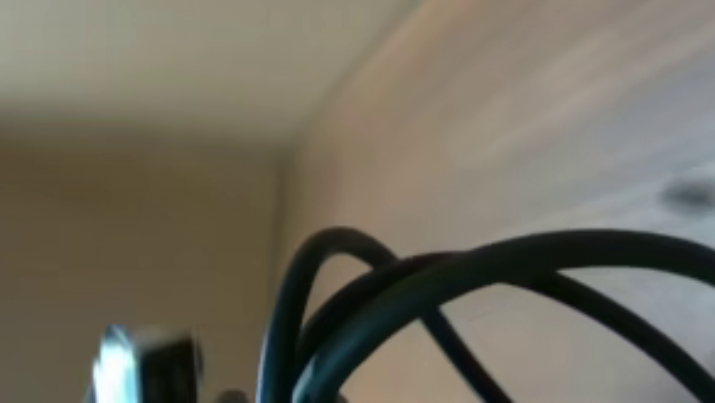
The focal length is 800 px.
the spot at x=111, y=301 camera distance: 1.094m
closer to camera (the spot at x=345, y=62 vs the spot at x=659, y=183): the spot at x=659, y=183
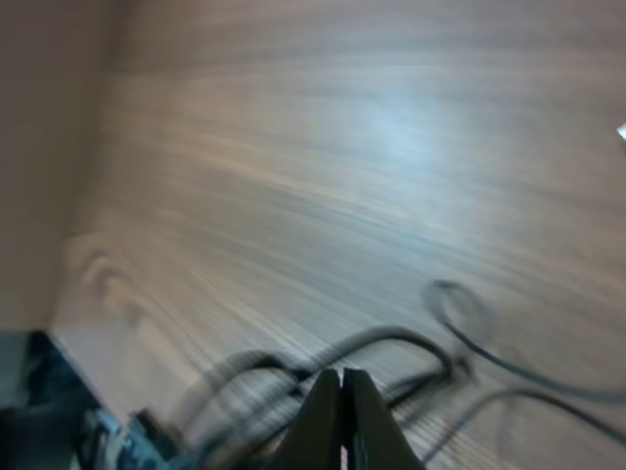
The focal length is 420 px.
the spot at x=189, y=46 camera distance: 0.609m
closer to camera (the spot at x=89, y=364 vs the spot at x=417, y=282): the spot at x=417, y=282
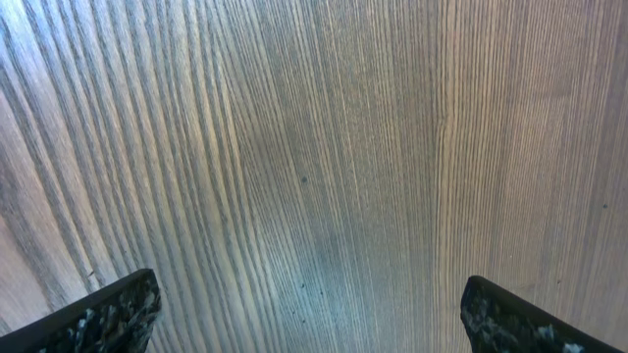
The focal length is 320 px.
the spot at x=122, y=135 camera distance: 0.160m
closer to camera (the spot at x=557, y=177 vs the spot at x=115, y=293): the spot at x=115, y=293
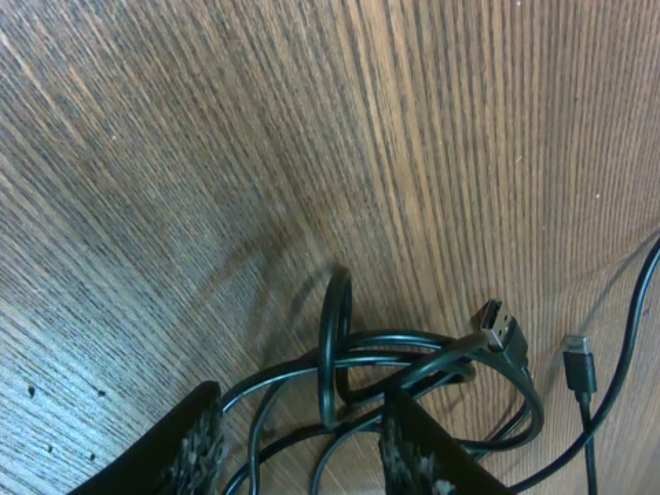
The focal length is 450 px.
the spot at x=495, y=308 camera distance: 0.158m
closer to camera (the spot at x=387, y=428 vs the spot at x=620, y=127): the spot at x=387, y=428
